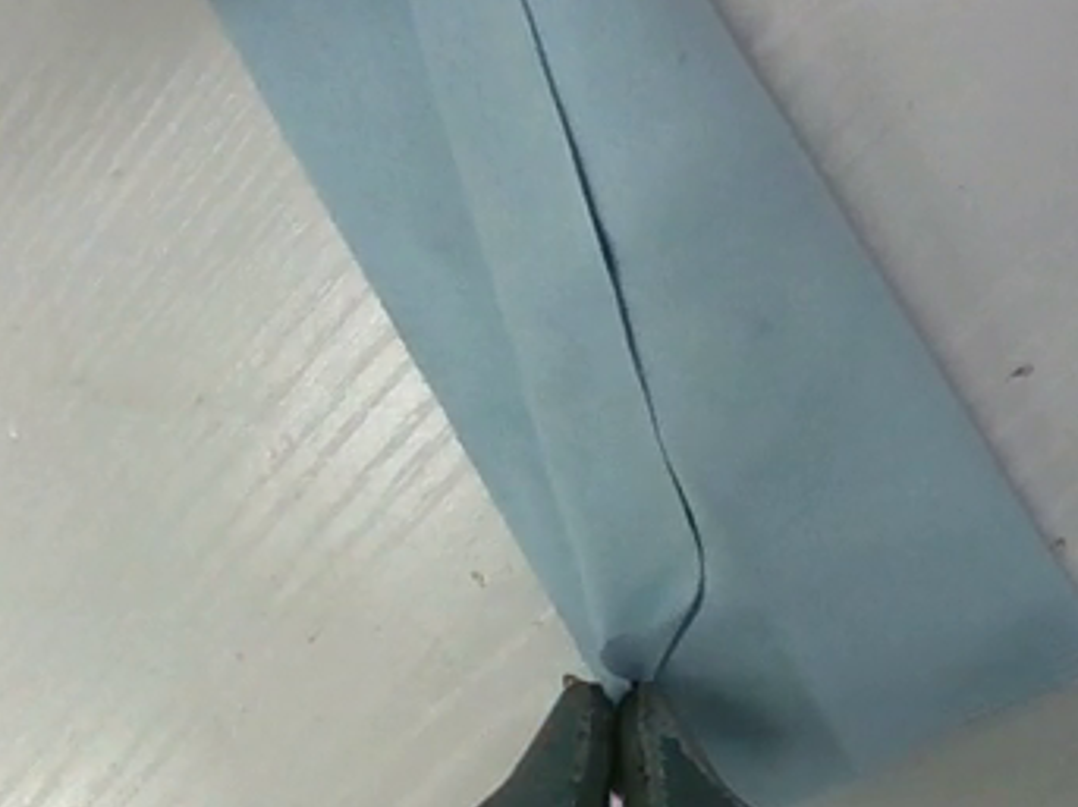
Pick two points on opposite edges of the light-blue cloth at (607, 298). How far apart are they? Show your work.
True span ≈ 5.3 cm
Opposite edges: (443, 400), (815, 171)
Span in the image = √((815 - 443)² + (400 - 171)²) = 437 px
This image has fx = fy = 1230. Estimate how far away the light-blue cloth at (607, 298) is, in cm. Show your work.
Distance = focal length · true span / span in the image = 1230 · 5.3 / 437 = 14.9 cm
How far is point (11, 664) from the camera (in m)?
0.18
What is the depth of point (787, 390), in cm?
14.4
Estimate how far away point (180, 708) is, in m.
0.17
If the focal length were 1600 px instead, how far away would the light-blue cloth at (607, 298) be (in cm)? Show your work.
Distance = focal length · true span / span in the image = 1600 · 5.3 / 437 = 19.4 cm
